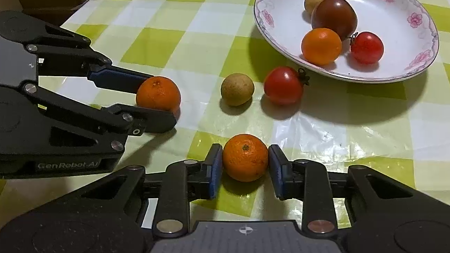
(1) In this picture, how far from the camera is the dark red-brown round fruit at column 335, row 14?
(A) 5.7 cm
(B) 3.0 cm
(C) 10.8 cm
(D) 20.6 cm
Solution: (D)
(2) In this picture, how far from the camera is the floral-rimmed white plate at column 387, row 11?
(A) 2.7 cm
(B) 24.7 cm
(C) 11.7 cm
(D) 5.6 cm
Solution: (B)
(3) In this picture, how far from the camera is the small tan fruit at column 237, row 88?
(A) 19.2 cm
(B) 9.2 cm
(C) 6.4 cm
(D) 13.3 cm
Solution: (A)
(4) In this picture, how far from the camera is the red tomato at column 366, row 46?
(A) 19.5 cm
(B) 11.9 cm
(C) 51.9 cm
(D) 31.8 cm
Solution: (A)
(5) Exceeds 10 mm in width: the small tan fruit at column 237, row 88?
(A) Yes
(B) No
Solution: (A)
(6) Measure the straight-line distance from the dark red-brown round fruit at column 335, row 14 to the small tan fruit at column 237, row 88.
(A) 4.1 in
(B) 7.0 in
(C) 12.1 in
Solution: (A)
